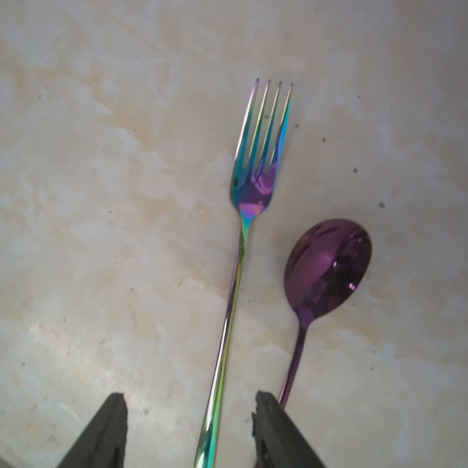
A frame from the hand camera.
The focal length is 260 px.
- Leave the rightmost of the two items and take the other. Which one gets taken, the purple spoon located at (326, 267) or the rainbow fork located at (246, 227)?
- the rainbow fork
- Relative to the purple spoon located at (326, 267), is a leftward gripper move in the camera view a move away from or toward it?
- away from
